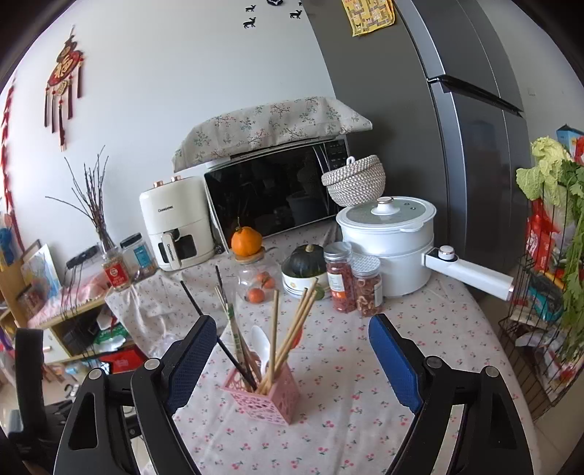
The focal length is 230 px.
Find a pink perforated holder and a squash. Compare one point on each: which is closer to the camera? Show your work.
Pink perforated holder: pixel (274, 408), depth ≈ 24.3 cm
Squash: pixel (246, 239), depth ≈ 53.3 cm
Compare the depths: 24.3 < 53.3
Closer to the camera: pink perforated holder
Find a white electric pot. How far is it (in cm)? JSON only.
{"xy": [394, 230], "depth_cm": 37.9}
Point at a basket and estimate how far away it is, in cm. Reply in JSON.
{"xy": [360, 182], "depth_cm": 49.1}
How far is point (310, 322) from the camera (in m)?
0.47
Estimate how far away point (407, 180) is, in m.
0.66
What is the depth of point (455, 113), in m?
0.36
